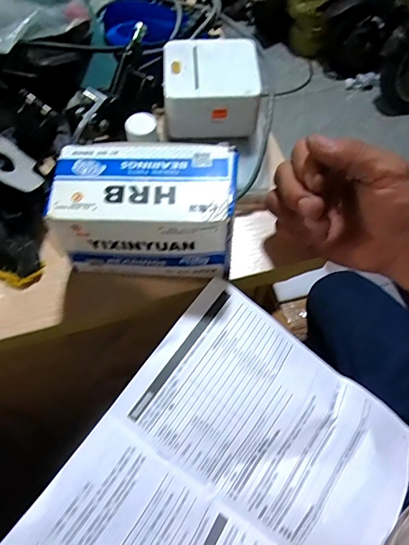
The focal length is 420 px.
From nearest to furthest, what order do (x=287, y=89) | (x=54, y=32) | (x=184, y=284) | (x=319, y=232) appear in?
(x=319, y=232) < (x=184, y=284) < (x=54, y=32) < (x=287, y=89)

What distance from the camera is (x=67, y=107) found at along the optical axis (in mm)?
425

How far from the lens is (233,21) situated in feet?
5.58

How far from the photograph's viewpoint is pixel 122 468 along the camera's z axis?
28.0 cm

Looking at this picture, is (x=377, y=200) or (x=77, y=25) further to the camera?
(x=77, y=25)

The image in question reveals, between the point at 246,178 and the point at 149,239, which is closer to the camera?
the point at 149,239

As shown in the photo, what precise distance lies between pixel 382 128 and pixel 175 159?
1.51 metres

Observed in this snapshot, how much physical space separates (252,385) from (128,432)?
0.324 feet

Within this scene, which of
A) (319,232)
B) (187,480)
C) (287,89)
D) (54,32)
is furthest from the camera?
(287,89)

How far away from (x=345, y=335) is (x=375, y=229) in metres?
0.33

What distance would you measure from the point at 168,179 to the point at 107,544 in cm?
24.5

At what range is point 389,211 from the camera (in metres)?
0.31

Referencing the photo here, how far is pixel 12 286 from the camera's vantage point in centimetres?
36.5

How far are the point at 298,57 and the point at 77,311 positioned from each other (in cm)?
159.8

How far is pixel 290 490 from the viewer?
0.986 feet

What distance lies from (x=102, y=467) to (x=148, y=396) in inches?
2.22

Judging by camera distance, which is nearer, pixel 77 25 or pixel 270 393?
pixel 270 393

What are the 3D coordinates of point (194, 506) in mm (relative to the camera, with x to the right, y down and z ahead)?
(-7, 163, 289)

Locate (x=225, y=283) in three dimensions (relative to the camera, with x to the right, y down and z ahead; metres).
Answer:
(0.018, 0.009, 0.352)

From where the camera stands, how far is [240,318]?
34.4 centimetres

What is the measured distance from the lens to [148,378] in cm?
31.3

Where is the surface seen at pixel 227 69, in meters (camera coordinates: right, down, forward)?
(0.022, -0.193, 0.396)

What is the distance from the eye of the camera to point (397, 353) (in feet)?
1.74
